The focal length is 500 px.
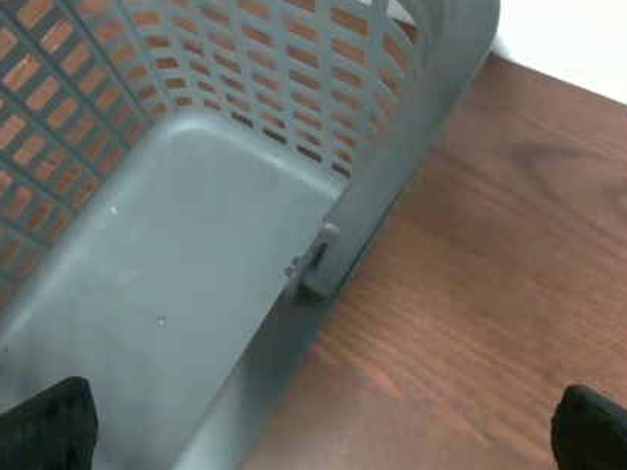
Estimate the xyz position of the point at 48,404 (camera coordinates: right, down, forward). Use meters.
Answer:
(-0.044, 0.029, 0.085)

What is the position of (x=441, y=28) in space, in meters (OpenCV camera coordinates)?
(0.050, -0.080, 0.190)

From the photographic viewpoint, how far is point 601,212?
17.43 inches

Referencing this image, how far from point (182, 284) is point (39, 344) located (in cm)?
12.4

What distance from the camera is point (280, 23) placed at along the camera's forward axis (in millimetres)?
307

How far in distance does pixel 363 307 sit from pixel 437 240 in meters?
0.091

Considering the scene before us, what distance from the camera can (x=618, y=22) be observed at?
16.14 inches

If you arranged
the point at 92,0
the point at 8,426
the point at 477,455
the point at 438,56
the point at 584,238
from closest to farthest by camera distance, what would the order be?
1. the point at 8,426
2. the point at 438,56
3. the point at 92,0
4. the point at 477,455
5. the point at 584,238

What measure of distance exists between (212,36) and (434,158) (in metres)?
0.232

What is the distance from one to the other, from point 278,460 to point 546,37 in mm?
446

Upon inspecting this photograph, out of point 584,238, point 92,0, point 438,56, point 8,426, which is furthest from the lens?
point 584,238

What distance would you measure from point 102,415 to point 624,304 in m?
0.438

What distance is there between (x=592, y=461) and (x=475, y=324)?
1.141 feet

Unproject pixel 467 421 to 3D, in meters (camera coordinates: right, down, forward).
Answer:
(0.124, 0.149, 0.394)

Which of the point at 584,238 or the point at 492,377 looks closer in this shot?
the point at 492,377

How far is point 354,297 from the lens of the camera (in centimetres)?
43.7

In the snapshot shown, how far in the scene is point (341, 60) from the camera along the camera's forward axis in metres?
0.301

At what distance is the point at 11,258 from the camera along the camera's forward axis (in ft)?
1.306

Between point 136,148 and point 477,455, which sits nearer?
point 477,455

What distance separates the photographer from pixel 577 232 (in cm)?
43.9

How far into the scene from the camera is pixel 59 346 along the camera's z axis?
0.412 meters

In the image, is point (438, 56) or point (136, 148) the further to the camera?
point (136, 148)

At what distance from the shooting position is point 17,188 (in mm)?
374
